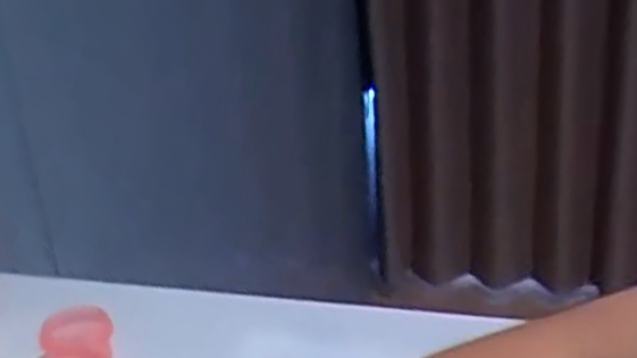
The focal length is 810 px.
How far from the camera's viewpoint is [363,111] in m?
1.903

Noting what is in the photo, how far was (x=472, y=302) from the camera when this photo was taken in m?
2.274

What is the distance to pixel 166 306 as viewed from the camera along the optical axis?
1.728 feet

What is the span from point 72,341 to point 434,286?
73.98 inches

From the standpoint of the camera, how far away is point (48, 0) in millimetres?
715

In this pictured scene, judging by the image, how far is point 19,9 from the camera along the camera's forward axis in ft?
2.408

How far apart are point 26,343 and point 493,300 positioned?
1.804 metres

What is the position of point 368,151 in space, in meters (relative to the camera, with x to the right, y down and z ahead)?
(0.120, -0.065, 1.997)

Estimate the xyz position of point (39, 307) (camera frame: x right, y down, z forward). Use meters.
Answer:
(-0.191, 0.088, 0.543)

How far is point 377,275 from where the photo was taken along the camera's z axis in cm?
229.6

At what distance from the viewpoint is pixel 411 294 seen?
2.295m

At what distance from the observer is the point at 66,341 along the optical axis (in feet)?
1.532

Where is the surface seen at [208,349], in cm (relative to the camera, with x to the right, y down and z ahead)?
(-6.6, 10.2, 47.9)

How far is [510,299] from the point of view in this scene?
209.6 cm
